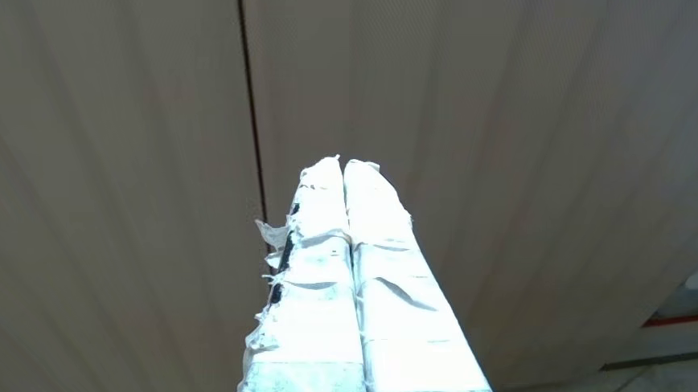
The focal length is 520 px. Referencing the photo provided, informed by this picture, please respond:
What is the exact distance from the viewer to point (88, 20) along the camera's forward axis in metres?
0.242

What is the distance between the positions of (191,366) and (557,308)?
0.388m

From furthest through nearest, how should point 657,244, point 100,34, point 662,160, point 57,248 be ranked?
point 657,244 > point 662,160 > point 57,248 > point 100,34

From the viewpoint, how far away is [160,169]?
1.047 ft

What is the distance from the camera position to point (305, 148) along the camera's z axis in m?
0.329

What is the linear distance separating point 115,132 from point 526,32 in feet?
0.774

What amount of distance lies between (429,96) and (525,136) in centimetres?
8.3

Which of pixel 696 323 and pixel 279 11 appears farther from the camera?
pixel 696 323

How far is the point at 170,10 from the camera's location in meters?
0.247

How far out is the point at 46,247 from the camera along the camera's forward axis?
1.160 feet

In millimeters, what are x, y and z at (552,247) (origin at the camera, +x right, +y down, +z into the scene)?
(177, 45, 474)

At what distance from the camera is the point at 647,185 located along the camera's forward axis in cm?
43.2

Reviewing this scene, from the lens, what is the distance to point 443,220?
412 millimetres

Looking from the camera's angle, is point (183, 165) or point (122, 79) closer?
point (122, 79)

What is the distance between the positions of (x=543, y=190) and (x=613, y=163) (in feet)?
0.170

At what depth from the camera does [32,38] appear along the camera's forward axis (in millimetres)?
243

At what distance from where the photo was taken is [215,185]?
0.339 meters

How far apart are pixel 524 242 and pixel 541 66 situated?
186 mm

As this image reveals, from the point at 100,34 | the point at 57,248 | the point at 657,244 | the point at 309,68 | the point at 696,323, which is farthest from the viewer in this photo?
the point at 696,323

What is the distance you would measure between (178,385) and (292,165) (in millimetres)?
354

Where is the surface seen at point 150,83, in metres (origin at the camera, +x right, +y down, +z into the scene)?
(-0.105, -0.060, 0.273)

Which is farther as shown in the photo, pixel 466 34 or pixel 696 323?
pixel 696 323

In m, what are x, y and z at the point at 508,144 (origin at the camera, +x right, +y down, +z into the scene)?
(0.106, -0.034, 0.363)
